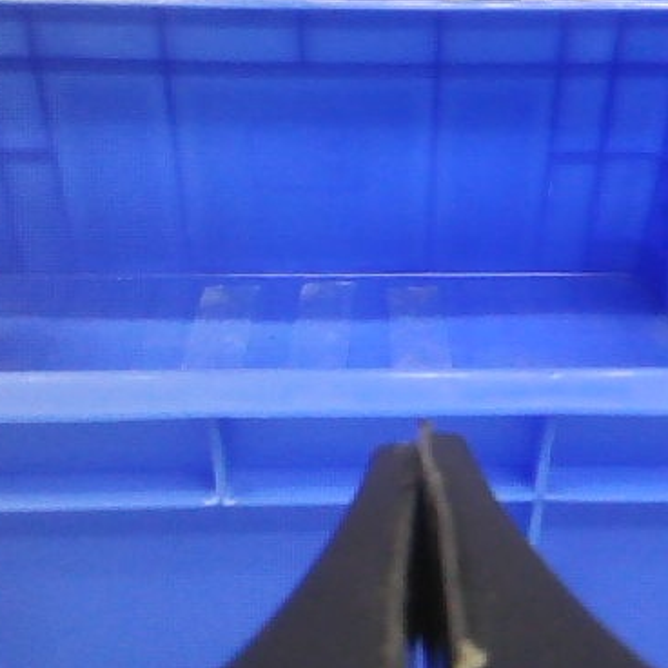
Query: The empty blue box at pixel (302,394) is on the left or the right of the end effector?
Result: left
